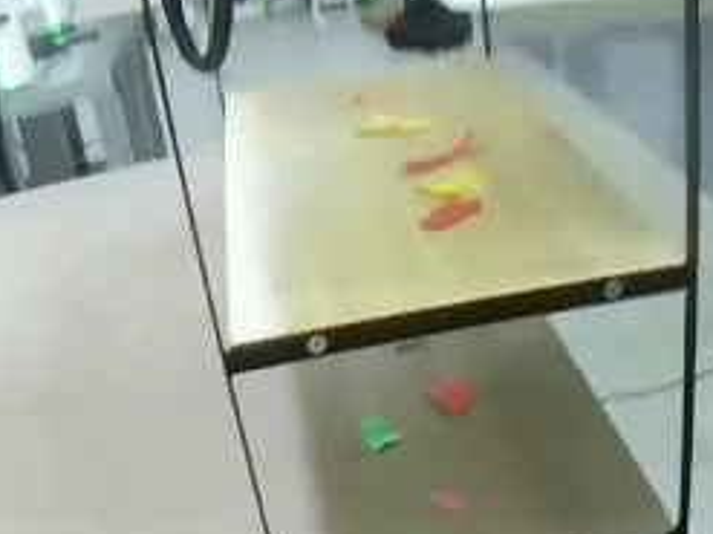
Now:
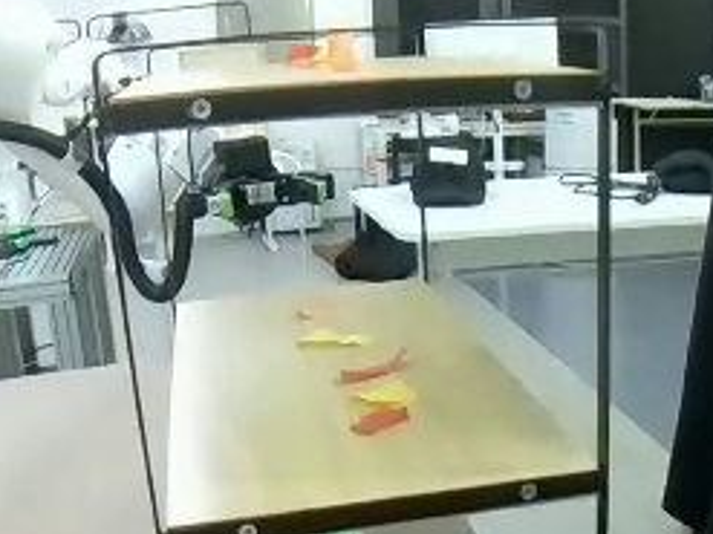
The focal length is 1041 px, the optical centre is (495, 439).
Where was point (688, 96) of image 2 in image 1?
out of view
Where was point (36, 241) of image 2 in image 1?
[77, 37]
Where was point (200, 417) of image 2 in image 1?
[256, 220]
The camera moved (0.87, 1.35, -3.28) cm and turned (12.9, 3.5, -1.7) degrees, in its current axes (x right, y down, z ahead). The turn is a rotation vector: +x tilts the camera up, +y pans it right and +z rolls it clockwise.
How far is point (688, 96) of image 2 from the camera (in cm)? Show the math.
Match in image 1: out of view, so can't triangulate
Estimated depth ≈ 649.2 cm
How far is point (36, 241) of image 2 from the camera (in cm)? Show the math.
Match in image 1: (77, 37)
Lens distortion: too large to triangulate
Estimated depth ≈ 263.1 cm
